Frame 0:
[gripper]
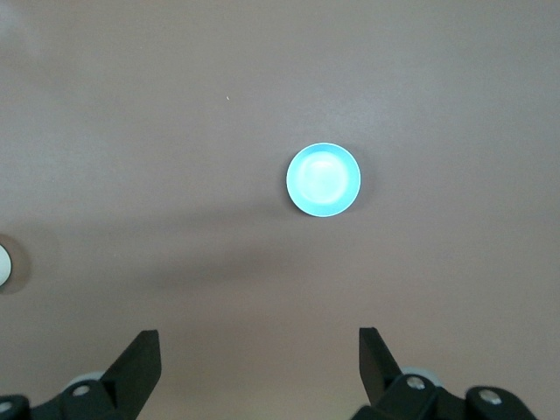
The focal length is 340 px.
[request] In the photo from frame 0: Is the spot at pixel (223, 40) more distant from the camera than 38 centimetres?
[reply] yes
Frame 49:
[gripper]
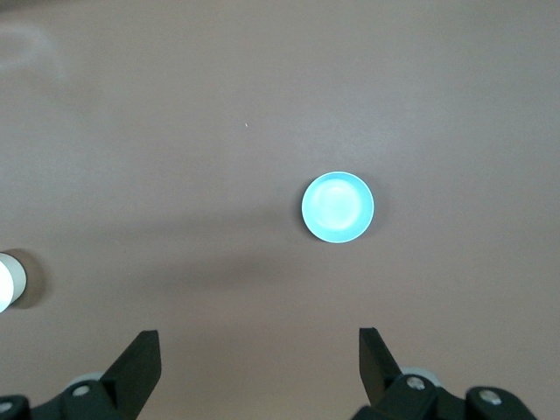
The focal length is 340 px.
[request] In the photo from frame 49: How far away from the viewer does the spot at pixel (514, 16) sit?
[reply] 55.6 centimetres
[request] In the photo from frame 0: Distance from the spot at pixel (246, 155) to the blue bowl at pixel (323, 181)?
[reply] 14.1 centimetres
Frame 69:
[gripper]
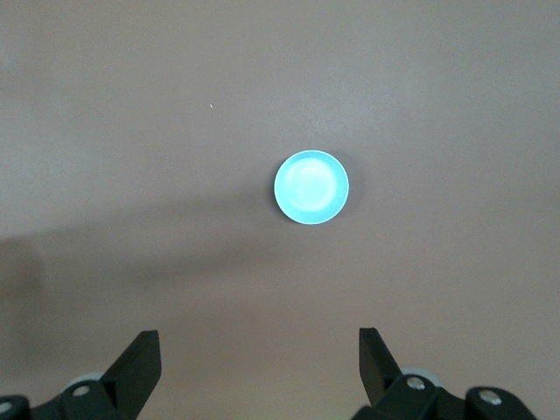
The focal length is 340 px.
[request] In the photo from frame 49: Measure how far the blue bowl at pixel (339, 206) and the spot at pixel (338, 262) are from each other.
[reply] 10.6 centimetres
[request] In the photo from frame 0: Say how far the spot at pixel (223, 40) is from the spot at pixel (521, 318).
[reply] 72.0 centimetres
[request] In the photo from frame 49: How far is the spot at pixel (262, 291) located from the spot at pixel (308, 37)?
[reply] 45.8 centimetres
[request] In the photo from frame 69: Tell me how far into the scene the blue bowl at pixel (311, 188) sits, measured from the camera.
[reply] 57.4 centimetres
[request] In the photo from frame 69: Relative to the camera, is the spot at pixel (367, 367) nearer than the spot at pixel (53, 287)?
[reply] yes
